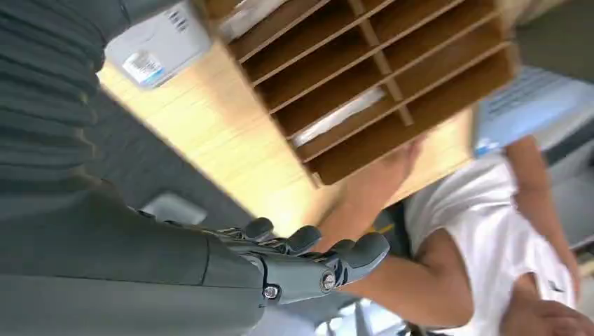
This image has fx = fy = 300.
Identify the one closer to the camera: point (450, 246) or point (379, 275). point (379, 275)
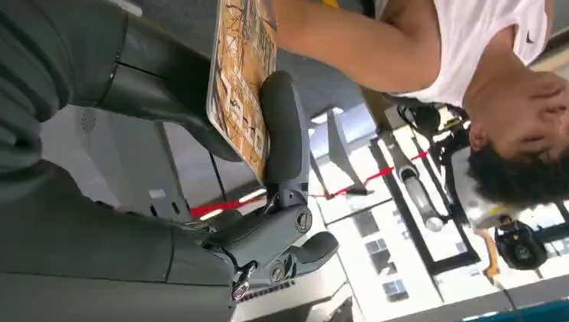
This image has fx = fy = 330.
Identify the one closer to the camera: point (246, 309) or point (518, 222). point (518, 222)
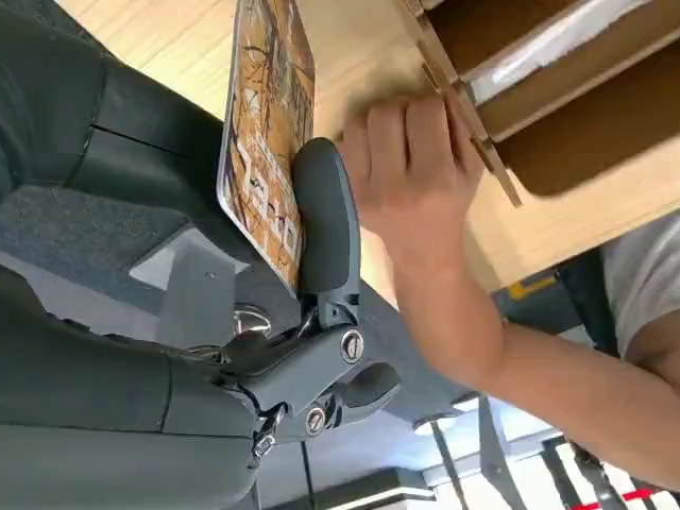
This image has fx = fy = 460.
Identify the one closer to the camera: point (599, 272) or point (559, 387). point (559, 387)
